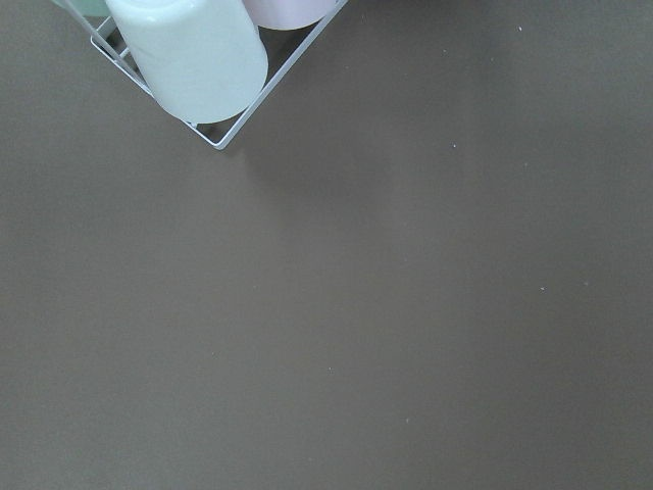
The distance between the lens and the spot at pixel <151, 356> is 37.5 centimetres.
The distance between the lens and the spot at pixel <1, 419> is 37.3 centimetres.
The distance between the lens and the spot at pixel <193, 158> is 37.9 centimetres.
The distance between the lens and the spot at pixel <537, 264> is 37.9 centimetres.
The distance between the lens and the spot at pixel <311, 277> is 37.8 centimetres.
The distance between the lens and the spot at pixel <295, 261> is 37.8 centimetres.
